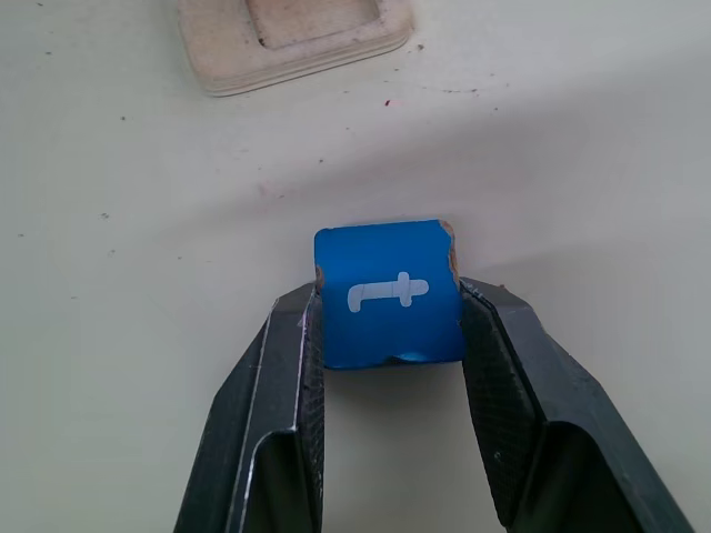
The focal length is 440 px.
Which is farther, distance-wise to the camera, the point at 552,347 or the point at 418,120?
the point at 418,120

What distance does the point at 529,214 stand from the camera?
0.113 metres

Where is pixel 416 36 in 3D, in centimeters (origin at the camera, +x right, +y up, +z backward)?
(1.9, 6.5, -12.3)

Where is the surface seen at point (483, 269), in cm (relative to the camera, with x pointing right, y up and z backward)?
(3.4, -0.1, -11.0)

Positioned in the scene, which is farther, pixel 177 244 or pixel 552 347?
pixel 177 244

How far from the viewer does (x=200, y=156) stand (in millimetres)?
116

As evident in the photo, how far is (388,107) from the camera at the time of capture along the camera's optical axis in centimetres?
11.9

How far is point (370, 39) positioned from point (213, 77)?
0.043 metres

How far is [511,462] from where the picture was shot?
6.7 centimetres

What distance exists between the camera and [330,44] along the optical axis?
0.385 feet

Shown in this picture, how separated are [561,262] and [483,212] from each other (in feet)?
0.076

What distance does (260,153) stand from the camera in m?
0.116

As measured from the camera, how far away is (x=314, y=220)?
0.371ft

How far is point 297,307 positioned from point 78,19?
0.367ft

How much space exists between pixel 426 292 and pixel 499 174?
4.5 cm

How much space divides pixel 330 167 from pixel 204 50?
0.149ft

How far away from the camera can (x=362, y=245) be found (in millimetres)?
102

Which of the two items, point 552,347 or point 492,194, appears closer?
point 552,347

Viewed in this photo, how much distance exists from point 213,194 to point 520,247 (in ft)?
0.263

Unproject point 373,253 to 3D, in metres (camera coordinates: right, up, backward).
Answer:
(0.005, 0.003, -0.098)

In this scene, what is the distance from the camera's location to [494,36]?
0.124 metres
